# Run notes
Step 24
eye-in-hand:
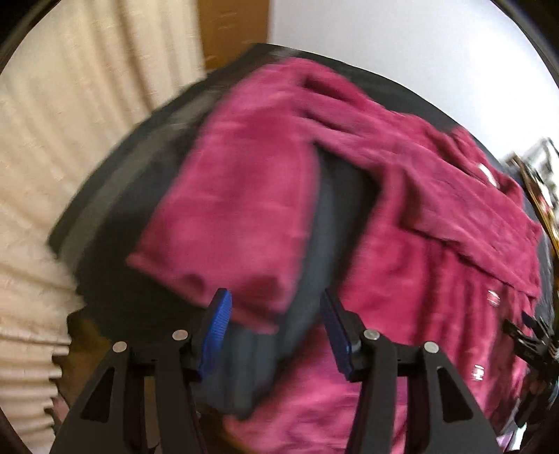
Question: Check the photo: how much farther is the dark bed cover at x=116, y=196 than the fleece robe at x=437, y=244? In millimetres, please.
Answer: roughly 32 millimetres

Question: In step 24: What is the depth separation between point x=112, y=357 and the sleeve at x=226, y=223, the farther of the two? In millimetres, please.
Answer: roughly 121 millimetres

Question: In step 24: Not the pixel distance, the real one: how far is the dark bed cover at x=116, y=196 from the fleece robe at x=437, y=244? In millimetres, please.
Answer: roughly 378 millimetres

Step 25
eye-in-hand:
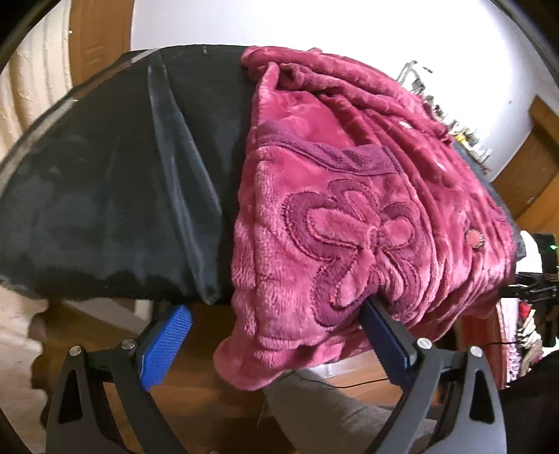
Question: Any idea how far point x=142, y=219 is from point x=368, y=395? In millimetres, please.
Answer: roughly 1071 millimetres

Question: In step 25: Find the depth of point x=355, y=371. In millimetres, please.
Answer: roughly 760 millimetres

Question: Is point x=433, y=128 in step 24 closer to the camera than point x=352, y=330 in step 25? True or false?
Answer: false

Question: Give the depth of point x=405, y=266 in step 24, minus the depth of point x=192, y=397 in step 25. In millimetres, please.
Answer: -342 millimetres

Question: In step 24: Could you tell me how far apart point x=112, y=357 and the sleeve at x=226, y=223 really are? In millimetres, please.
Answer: roughly 135 millimetres

